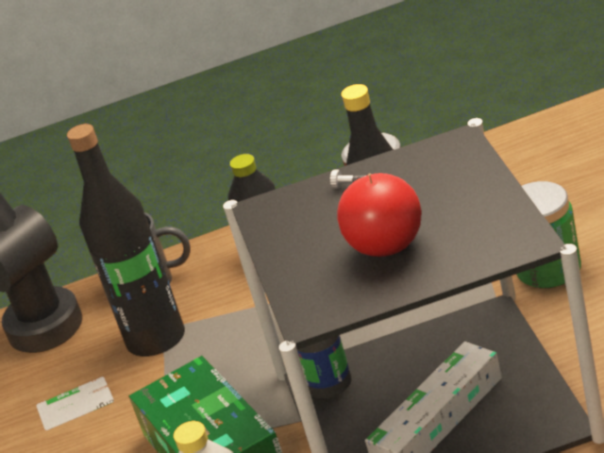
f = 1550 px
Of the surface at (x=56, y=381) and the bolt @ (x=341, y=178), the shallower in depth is the bolt @ (x=341, y=178).
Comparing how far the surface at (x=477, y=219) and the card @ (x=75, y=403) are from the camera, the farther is the card @ (x=75, y=403).
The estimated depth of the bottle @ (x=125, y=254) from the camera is 179 centimeters.
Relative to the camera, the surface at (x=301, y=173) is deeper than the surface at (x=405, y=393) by 208 centimeters.
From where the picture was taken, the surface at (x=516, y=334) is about 174 centimeters away.
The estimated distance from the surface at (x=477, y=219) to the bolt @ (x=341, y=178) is 17 centimeters.
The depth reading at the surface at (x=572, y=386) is 166 centimeters.
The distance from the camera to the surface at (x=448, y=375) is 165 centimeters.
